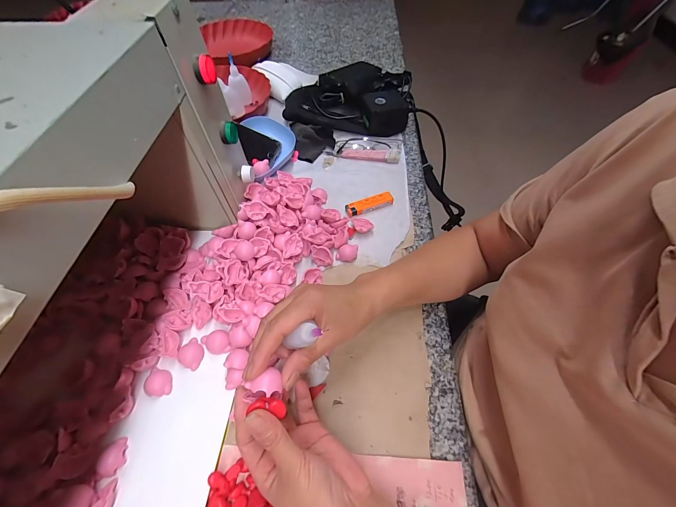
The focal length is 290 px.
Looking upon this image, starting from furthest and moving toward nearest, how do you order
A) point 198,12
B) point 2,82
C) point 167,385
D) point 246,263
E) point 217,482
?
point 198,12 → point 246,263 → point 167,385 → point 217,482 → point 2,82

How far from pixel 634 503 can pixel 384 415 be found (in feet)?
0.656

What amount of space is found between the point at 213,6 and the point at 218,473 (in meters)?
1.472

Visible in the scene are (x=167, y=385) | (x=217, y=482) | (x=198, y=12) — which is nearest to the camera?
(x=217, y=482)

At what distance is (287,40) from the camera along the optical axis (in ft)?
2.978

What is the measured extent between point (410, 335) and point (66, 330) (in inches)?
17.17

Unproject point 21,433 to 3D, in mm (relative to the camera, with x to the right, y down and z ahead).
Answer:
(-318, 181, 290)

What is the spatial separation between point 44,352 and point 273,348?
0.324 meters

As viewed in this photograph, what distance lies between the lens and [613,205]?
206 mm

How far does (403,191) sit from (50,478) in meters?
0.557

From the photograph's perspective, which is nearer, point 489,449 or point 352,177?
point 489,449

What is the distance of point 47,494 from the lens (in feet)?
0.863

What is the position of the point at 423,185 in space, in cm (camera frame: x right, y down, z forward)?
(15.4, -12.2, 52.0)

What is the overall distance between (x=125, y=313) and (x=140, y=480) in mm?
191

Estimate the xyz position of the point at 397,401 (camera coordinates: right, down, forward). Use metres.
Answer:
(0.068, 0.169, 0.330)

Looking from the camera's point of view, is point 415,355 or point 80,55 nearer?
point 80,55

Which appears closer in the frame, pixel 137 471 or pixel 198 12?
pixel 137 471

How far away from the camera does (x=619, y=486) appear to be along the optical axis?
17.6 cm

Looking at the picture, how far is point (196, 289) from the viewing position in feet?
1.237

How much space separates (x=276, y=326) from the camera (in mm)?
245

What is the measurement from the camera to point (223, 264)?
15.18 inches

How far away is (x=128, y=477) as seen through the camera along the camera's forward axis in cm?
28.5

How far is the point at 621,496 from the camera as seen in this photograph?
0.174 metres
